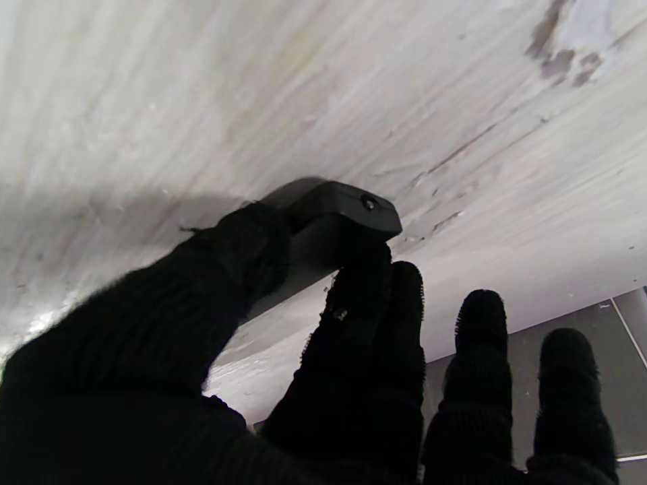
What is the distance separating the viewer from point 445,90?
0.085 metres

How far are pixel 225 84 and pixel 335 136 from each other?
0.028 m

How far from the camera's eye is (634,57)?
0.084 meters

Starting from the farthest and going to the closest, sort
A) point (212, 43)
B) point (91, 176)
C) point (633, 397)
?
point (633, 397), point (91, 176), point (212, 43)

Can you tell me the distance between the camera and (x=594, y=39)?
78mm

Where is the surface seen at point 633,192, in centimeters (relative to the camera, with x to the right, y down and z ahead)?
(13.6, -2.2, 14.9)

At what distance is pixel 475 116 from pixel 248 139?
0.058 m

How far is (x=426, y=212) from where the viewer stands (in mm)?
133

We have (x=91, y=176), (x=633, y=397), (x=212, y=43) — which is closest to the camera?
(x=212, y=43)

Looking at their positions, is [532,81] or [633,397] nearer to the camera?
[532,81]

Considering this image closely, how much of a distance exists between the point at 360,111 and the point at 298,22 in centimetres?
2.5

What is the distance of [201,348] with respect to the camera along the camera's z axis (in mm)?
63

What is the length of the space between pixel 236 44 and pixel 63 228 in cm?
7.3

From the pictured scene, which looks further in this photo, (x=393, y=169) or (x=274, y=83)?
(x=393, y=169)

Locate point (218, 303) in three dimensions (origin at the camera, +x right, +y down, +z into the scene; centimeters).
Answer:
(-1.8, 1.1, 6.6)

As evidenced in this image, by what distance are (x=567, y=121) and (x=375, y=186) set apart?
0.059 meters

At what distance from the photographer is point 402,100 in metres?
0.085

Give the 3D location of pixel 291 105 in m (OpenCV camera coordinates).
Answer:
(-0.007, -0.030, 0.082)

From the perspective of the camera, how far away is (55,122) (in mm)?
77

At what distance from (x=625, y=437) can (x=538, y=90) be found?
40.1 cm

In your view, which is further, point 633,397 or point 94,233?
point 633,397

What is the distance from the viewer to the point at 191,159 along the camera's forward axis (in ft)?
0.299

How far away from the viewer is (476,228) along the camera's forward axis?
15.0 cm
